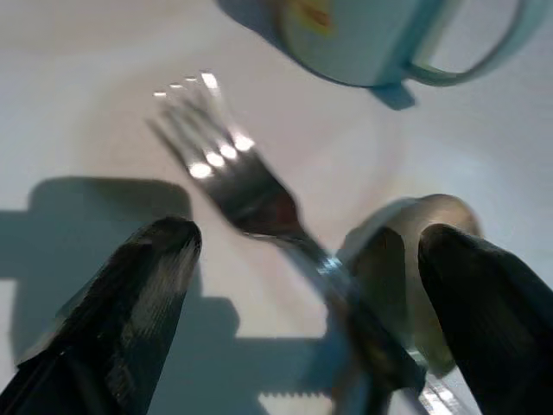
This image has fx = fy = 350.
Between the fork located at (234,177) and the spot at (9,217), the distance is 85 mm.
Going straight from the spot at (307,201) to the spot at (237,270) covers 39 mm.
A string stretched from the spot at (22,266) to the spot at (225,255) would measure 71 mm.
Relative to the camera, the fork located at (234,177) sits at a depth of 145 mm.
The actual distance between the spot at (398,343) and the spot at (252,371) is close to 47 mm.
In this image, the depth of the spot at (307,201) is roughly 142 mm.
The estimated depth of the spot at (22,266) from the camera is 123 mm.
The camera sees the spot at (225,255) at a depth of 129 mm.
